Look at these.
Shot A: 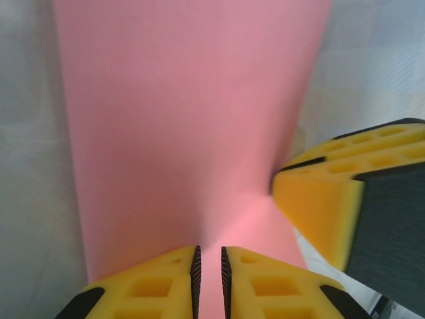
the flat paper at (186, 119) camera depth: 7.9 centimetres
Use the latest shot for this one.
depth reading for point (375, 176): 8.0 centimetres
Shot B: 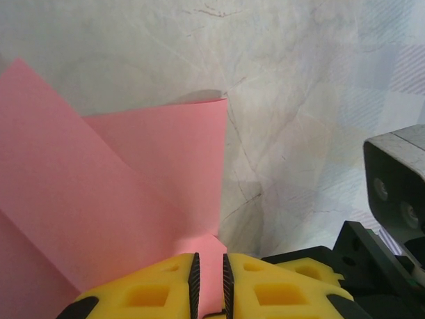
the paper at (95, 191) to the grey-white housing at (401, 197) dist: 11.0 centimetres
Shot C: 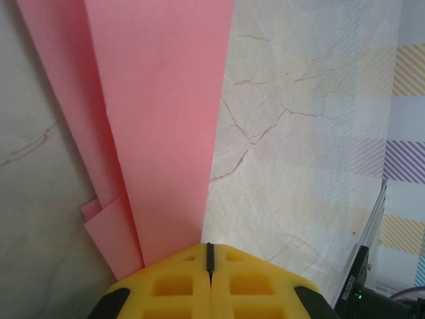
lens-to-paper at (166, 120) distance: 7.3 centimetres
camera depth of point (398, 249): 59.1 centimetres
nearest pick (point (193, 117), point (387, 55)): point (193, 117)
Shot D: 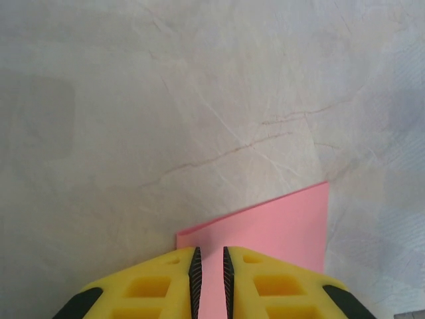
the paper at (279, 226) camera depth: 12.1 centimetres
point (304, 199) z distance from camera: 13.1 centimetres
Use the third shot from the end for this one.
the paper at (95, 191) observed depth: 6.8 centimetres
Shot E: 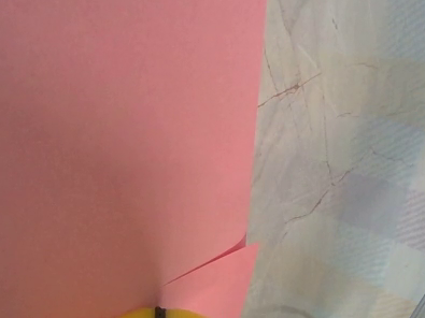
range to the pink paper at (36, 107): 5.6 centimetres
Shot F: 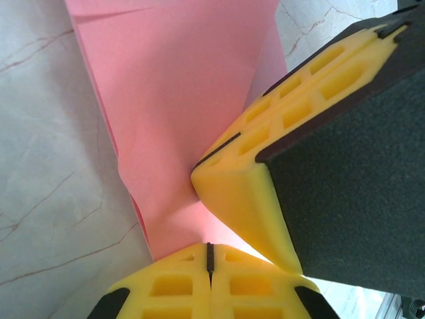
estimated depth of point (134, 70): 7.4 centimetres
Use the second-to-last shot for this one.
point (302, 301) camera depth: 17.4 centimetres
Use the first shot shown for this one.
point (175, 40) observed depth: 7.0 centimetres
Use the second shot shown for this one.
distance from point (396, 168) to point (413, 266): 5.8 centimetres
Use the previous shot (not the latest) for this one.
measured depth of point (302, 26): 11.0 centimetres
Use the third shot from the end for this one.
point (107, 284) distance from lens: 6.4 centimetres
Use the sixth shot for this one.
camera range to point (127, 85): 7.3 centimetres
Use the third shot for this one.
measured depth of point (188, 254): 8.0 centimetres
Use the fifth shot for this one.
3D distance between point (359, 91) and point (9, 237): 13.1 centimetres
